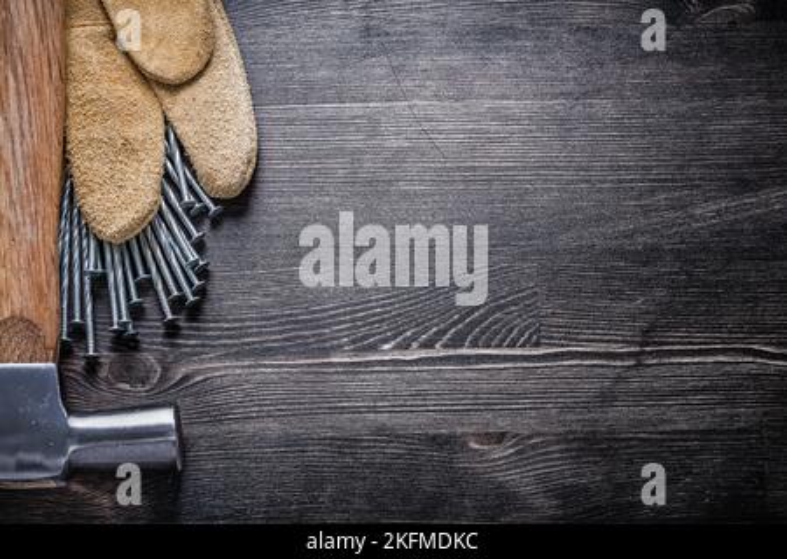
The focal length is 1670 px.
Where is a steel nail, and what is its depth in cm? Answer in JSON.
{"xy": [65, 261], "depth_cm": 71.0}
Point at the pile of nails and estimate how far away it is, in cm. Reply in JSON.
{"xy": [135, 259], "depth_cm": 71.2}
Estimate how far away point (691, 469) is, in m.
0.714
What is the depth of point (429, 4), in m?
0.724
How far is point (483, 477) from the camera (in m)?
0.712
